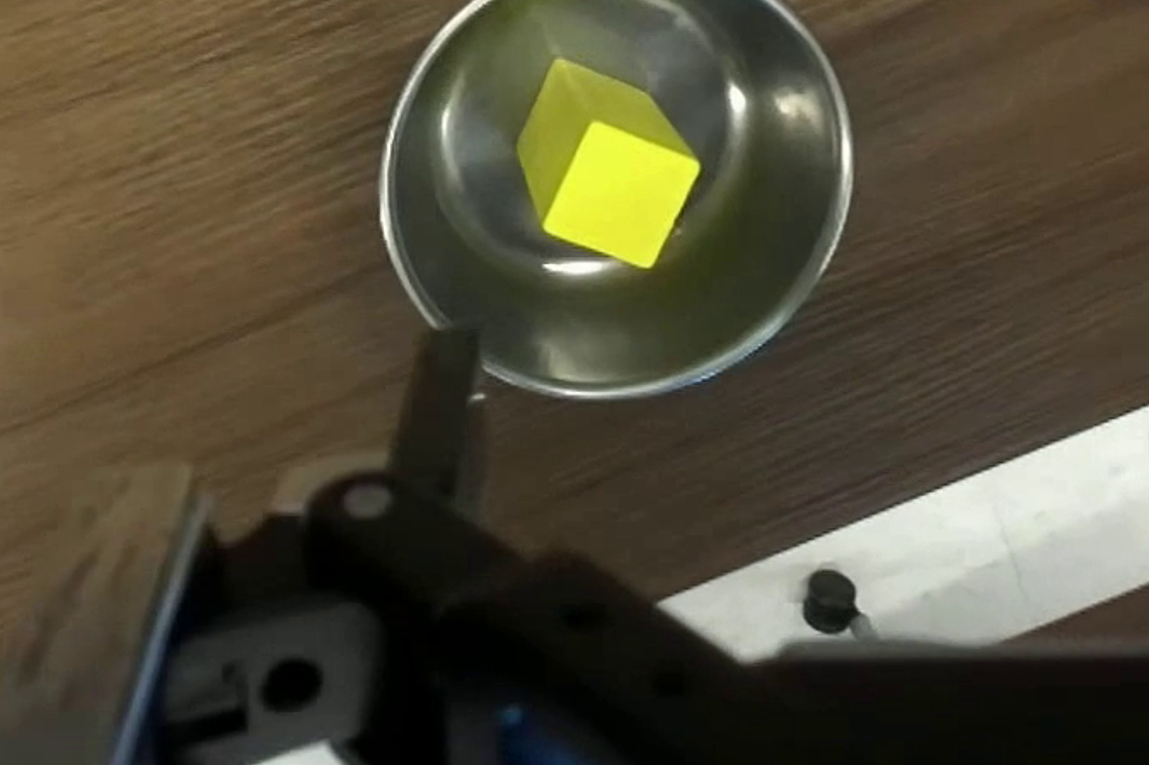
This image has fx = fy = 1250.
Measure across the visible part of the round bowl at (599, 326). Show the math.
True size ≈ 12.4 cm
Edge pixels: (382, 172), (851, 172)
Apparent size = 851 − 382 = 469 px
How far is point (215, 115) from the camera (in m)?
0.34
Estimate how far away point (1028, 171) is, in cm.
39.1
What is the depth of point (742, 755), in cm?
7.5
